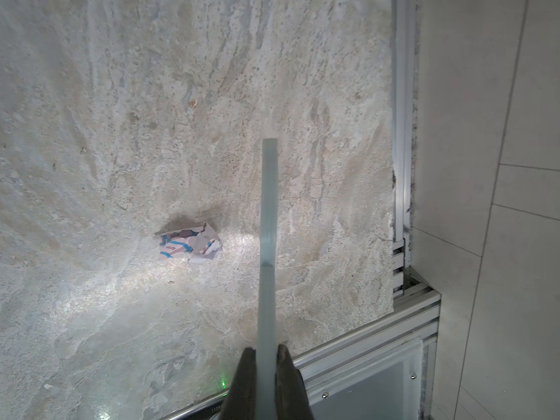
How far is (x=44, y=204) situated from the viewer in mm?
159

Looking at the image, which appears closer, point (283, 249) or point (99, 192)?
point (99, 192)

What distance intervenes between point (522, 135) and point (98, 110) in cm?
33.1

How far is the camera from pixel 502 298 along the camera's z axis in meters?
0.268

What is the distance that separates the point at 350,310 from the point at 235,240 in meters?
0.178

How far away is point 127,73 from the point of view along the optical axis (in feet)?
0.521

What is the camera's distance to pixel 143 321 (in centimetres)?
21.0

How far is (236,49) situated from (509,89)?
0.736 ft

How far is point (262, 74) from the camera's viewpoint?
0.619ft

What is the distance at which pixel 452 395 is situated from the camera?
371 mm

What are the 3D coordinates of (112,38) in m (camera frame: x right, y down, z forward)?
(-0.109, -0.104, 0.151)

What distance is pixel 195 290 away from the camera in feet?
0.721

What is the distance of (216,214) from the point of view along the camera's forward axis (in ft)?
0.676

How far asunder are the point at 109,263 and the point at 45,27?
15.4 centimetres

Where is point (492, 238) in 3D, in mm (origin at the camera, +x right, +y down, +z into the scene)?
(215, 29, 261)

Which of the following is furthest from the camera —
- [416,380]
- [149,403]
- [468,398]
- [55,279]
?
[416,380]

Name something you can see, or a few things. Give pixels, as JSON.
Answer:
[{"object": "hand brush", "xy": [267, 237]}]

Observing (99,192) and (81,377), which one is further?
(81,377)
